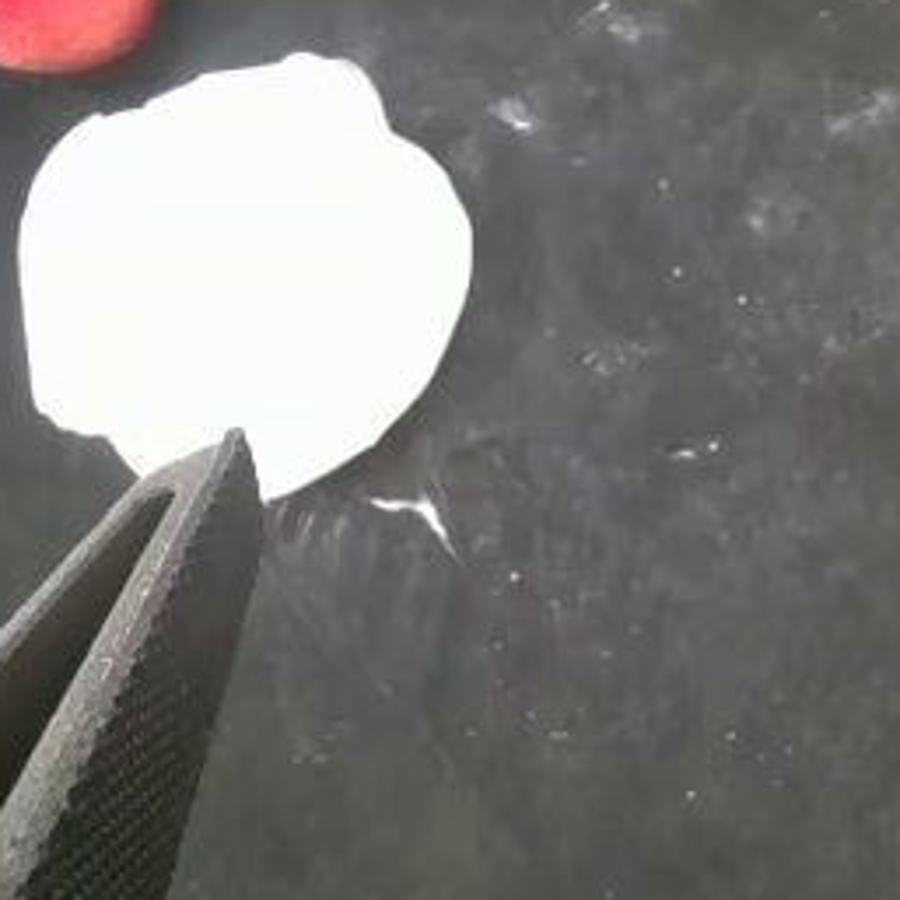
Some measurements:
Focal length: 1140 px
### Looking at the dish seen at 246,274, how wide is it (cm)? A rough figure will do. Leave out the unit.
11

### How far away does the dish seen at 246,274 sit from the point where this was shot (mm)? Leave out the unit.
248

